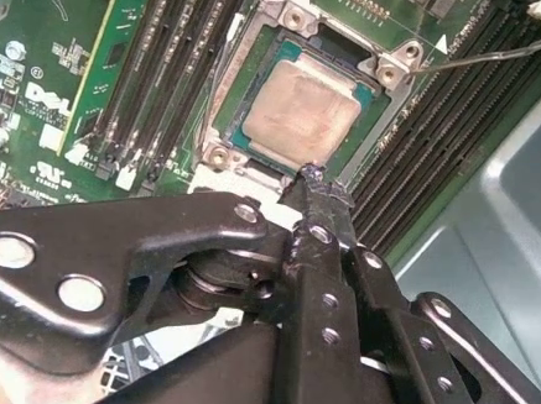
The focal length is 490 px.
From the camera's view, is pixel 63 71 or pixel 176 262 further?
pixel 63 71

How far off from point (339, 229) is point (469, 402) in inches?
2.56

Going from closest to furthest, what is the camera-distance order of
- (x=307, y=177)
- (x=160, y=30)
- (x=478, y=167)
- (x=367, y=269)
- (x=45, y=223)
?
(x=45, y=223) → (x=367, y=269) → (x=307, y=177) → (x=160, y=30) → (x=478, y=167)

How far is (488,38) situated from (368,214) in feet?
0.317

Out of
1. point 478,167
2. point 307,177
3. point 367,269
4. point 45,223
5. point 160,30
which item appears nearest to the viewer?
point 45,223

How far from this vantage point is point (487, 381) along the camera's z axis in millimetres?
99

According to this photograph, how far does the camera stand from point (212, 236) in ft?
0.328

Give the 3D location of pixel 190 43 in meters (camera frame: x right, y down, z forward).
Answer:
(-0.034, -0.066, 0.210)

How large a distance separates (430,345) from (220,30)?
16.1 centimetres

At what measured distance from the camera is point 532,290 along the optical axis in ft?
0.587

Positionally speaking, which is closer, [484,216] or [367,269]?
[367,269]

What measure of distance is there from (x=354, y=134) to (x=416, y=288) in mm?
85

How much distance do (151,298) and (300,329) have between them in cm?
3.4

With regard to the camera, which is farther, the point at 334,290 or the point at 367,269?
the point at 367,269

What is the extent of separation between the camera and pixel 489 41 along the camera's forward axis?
0.208 m

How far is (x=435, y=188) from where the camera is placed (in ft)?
0.799

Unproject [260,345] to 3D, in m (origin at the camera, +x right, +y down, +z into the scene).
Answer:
(-0.002, 0.024, 0.079)

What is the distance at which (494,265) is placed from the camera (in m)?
0.203

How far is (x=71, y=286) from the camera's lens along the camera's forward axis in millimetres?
69

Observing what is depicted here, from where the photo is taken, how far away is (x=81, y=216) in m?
0.084

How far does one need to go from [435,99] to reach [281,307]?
0.529 ft

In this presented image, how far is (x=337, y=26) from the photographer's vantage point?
20.3 centimetres

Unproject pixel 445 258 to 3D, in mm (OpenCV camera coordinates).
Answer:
(85, 28, 236)
